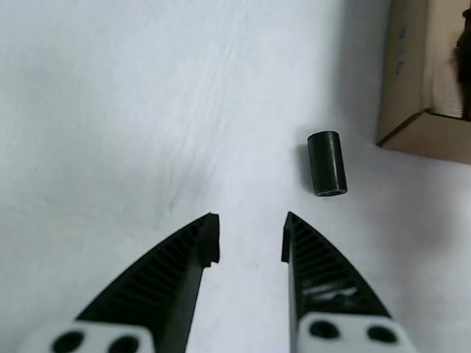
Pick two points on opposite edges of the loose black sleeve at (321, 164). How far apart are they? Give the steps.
Physical size ≈ 1.9 cm
Edge pixels: (309, 166), (343, 161)
Size in pixels = √((343 - 309)² + (166 - 161)²) = 34 px
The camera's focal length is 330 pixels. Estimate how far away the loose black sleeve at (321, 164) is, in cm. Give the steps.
Distance = focal length · physical size / size in pixels = 330 · 1.9 / 34 = 18.4 cm
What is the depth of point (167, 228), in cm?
19.1
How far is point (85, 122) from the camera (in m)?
0.210
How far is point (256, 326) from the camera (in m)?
0.177
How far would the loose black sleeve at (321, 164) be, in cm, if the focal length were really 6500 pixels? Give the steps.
Distance = focal length · physical size / size in pixels = 6500 · 1.9 / 34 = 363.2 cm
